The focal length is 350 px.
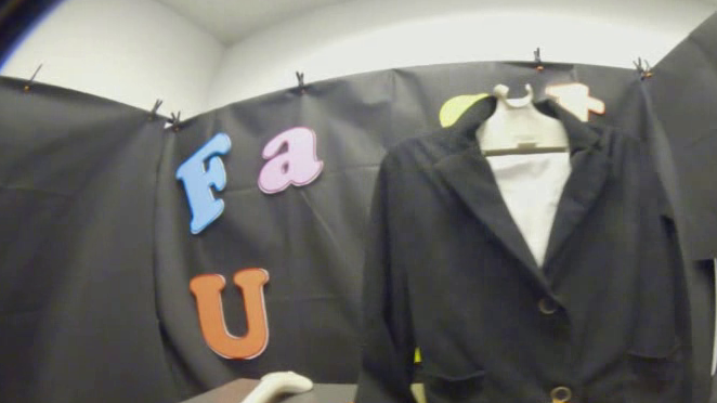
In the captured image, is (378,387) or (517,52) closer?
(378,387)

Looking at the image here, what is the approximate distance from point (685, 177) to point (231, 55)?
1.888 meters

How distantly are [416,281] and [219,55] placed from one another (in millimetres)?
1727

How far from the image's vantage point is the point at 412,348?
0.417m

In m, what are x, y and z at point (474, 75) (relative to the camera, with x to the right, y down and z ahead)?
(0.331, -0.481, 1.013)

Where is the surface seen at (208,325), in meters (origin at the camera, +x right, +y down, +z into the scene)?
(-0.498, 0.397, 0.961)

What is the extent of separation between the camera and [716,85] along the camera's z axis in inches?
18.86

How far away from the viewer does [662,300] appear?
292 mm

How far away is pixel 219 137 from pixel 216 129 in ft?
0.178

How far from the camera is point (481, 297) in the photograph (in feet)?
1.211

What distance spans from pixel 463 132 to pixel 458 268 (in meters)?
0.225

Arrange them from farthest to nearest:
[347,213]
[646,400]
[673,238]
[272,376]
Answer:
[347,213] > [272,376] > [673,238] > [646,400]

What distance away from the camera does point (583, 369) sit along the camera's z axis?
0.290 m

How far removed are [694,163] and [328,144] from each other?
1.050m

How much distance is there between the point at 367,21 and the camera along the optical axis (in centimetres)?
124.6

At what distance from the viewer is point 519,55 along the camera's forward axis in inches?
39.54

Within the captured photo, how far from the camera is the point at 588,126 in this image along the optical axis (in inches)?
17.38

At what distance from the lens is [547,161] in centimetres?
42.3

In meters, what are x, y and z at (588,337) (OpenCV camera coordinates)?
(0.260, 0.174, 0.307)

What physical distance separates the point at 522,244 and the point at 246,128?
3.385 ft

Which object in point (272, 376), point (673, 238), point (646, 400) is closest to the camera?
point (646, 400)

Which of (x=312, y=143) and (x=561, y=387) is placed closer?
(x=561, y=387)

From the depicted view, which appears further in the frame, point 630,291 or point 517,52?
point 517,52
